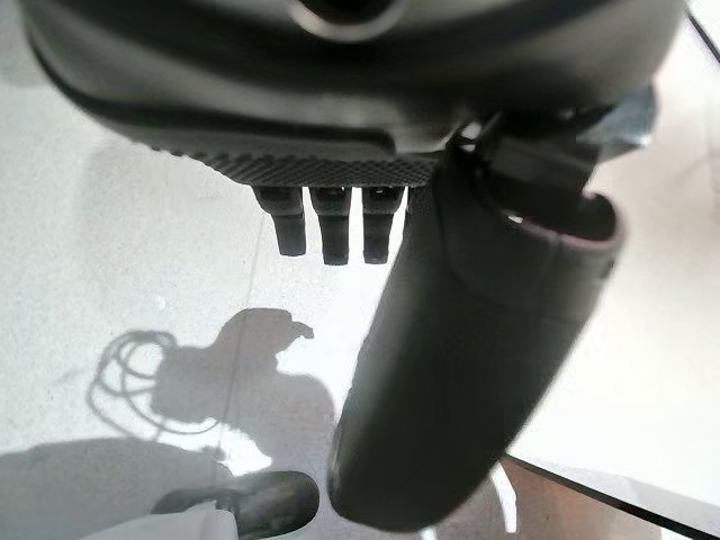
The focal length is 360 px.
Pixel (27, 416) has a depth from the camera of 41.5 centimeters.
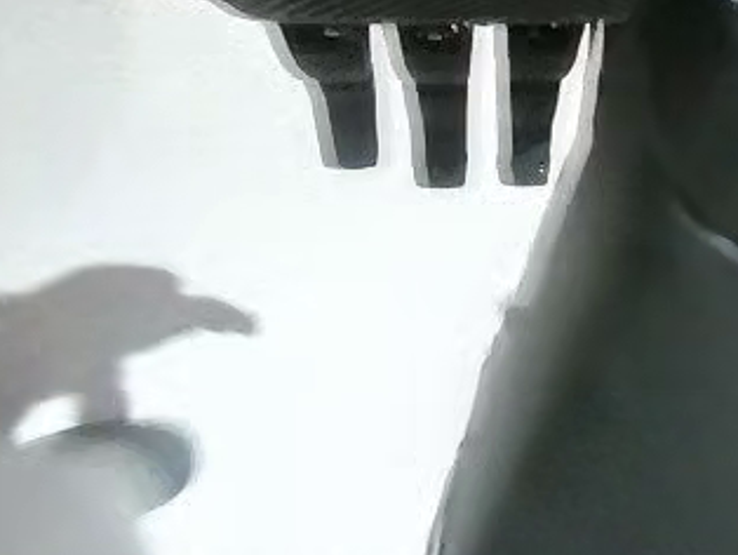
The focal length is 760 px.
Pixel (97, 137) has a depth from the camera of 63.9 centimeters.
